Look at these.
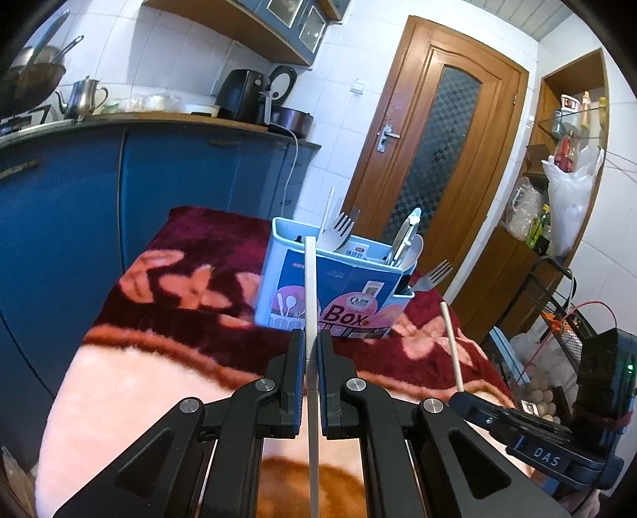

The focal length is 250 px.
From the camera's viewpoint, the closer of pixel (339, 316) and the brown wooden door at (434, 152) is pixel (339, 316).
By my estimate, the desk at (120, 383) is 15 centimetres from the camera.
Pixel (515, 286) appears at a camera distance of 79 centimetres.
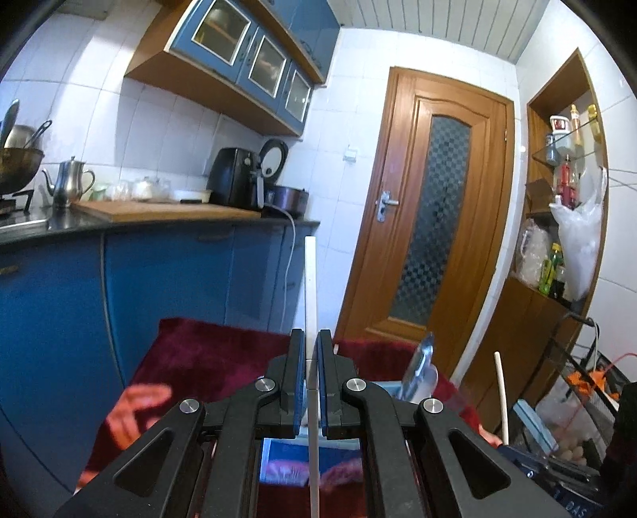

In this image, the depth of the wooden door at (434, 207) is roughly 124 centimetres.
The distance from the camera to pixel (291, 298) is 149 centimetres.
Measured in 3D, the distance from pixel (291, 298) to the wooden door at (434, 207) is 101 centimetres.
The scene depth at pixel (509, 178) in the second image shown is 103 centimetres.
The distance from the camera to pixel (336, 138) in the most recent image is 136 centimetres.
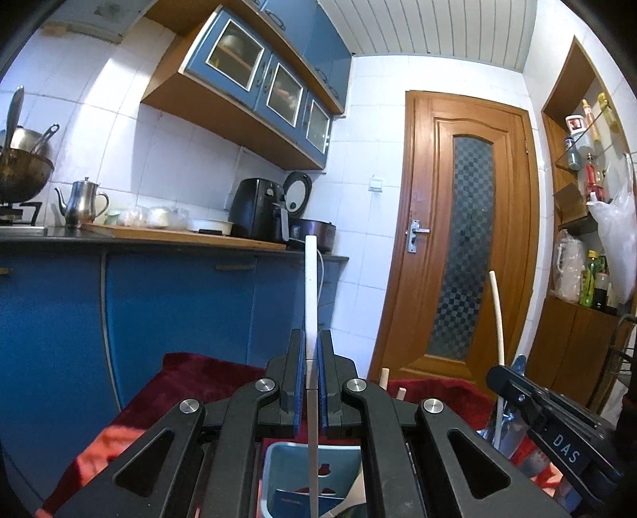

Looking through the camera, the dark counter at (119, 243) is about 34 centimetres away.
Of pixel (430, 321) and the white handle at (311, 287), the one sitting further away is pixel (430, 321).
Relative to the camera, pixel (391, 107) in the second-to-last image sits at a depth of 119 centimetres.
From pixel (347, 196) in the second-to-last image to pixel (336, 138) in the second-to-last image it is 38 centimetres.
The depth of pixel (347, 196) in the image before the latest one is 141 centimetres.
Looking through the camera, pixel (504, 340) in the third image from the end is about 50 centimetres away.
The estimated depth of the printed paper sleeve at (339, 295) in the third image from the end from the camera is 25 centimetres.
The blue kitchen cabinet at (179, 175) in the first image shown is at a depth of 57 centimetres.
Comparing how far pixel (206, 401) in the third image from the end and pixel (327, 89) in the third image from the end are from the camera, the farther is pixel (327, 89) in the third image from the end.
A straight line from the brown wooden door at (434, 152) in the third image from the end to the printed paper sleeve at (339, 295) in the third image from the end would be 136 centimetres long.
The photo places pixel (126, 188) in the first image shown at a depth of 42 centimetres.
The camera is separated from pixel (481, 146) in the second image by 106 centimetres.
